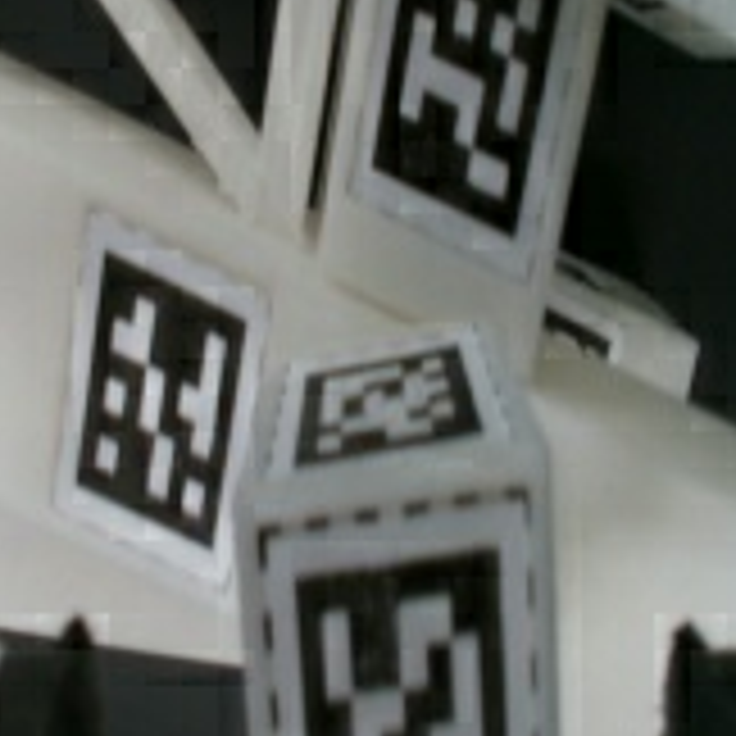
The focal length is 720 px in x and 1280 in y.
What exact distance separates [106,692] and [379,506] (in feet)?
0.58

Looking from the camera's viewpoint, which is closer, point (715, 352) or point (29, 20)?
point (29, 20)

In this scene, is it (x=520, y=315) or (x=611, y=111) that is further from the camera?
(x=611, y=111)

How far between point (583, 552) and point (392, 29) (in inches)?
1.87

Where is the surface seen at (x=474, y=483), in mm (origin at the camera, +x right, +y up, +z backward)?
(10, -6, -69)

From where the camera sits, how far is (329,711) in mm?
72

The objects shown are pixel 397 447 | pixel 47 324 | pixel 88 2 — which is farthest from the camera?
pixel 88 2

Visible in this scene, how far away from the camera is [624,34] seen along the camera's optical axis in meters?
0.19

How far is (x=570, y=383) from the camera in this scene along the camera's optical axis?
105 millimetres

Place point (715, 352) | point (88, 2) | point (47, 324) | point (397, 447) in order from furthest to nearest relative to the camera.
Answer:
point (715, 352) > point (88, 2) > point (47, 324) > point (397, 447)

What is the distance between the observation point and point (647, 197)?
0.653ft

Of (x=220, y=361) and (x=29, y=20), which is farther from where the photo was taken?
(x=29, y=20)

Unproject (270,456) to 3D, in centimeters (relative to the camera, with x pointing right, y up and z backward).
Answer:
(-1.0, -0.5, -7.0)

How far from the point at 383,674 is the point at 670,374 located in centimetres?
12.2

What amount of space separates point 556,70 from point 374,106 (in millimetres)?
23

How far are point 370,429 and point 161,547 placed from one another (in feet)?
0.13

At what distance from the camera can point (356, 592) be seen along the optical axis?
2.76 inches

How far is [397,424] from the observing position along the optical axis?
0.08 m

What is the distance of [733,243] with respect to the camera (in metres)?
0.20

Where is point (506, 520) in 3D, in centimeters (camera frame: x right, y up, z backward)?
(1.3, -0.8, -6.9)

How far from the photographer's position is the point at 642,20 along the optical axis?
0.19m

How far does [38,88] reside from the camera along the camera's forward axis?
0.331 feet
